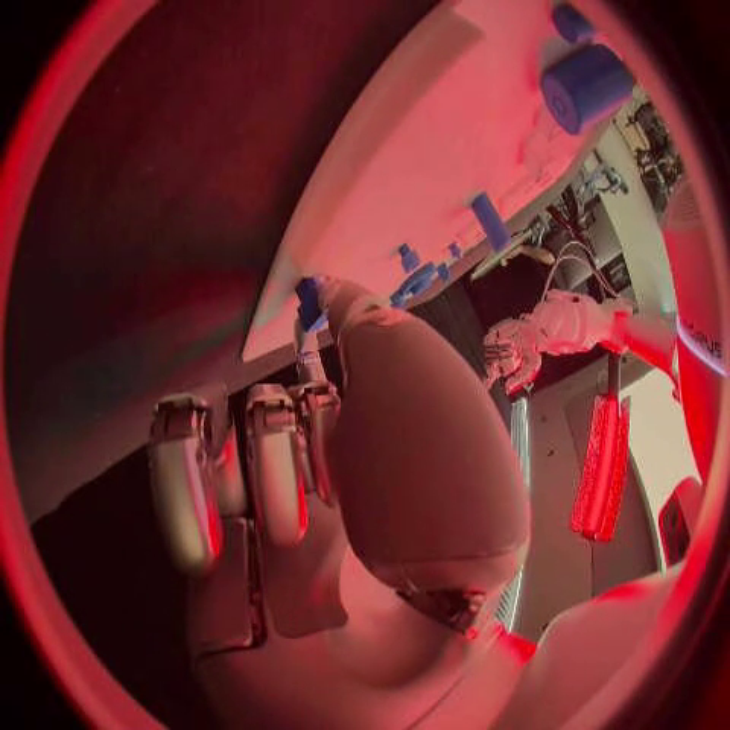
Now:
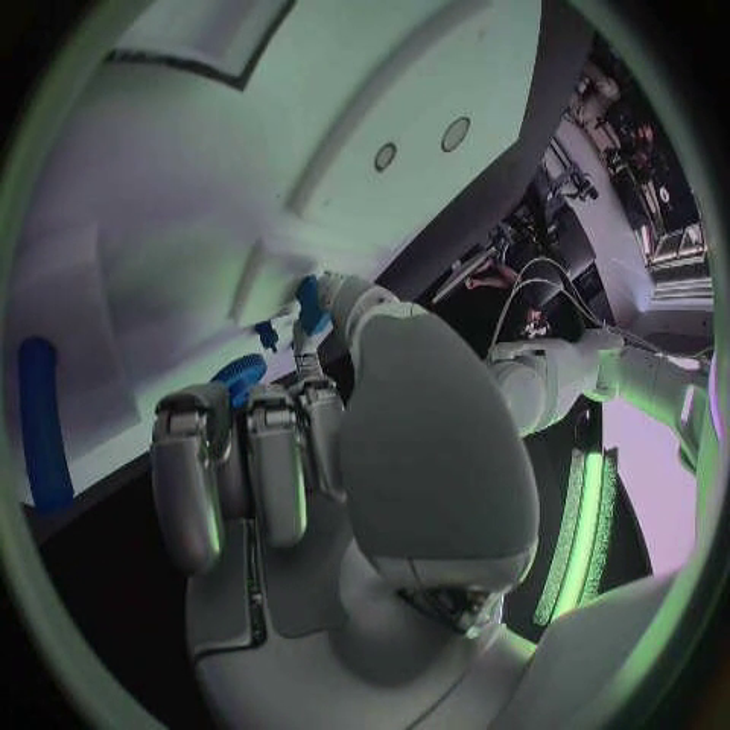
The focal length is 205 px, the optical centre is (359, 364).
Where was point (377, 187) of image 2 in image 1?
[519, 198]
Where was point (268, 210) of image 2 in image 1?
[500, 198]
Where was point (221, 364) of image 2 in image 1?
[427, 261]
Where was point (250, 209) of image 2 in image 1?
[499, 196]
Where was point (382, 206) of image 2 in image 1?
[515, 203]
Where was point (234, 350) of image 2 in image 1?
[436, 255]
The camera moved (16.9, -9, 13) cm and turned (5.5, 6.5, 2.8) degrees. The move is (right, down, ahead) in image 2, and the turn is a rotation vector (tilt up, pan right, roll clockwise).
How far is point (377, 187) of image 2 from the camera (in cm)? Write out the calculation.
Match in image 1: (519, 198)
Lens distortion: too large to triangulate
Depth ≈ 9.3 cm
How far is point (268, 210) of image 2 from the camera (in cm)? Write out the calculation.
Match in image 1: (500, 198)
Lens distortion: too large to triangulate
Depth ≈ 7.0 cm
